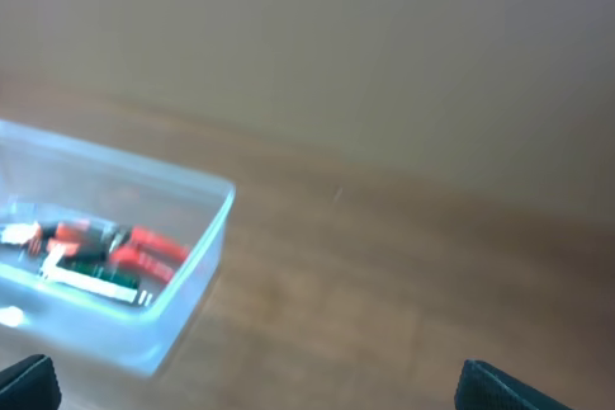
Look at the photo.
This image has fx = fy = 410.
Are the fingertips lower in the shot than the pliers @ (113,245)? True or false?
true
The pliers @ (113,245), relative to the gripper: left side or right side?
left
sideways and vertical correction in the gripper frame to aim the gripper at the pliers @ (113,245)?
left 6.3 inches, down 5.3 inches
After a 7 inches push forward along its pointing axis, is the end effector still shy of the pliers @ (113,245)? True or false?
true
